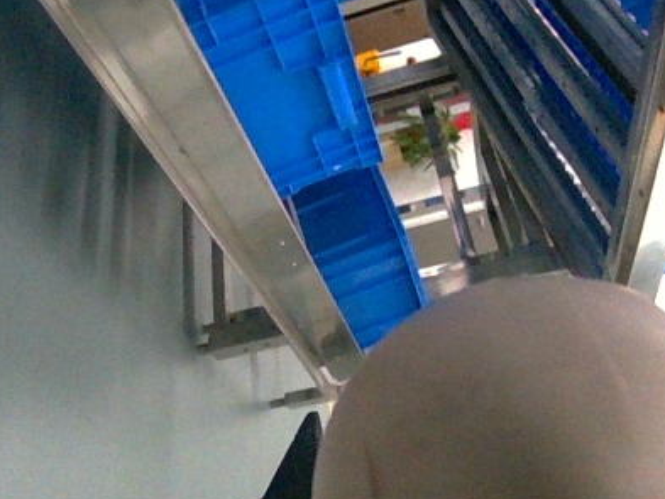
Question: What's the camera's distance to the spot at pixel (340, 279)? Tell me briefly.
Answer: I'd estimate 115.3 centimetres.

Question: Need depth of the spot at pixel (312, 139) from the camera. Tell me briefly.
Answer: Estimated at 90.9 centimetres.

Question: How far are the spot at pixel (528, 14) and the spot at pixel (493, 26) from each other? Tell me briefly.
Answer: 23.1 centimetres or so.

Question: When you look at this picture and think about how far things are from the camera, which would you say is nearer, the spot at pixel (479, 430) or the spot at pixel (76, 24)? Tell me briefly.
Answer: It's the spot at pixel (479, 430).

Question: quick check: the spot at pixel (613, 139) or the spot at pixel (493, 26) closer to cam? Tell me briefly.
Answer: It looks like the spot at pixel (613, 139) is nearer.

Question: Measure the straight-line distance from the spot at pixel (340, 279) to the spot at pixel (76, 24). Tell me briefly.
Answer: Somewhere around 63.7 centimetres.

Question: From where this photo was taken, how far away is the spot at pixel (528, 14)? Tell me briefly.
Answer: 128.3 centimetres or so.

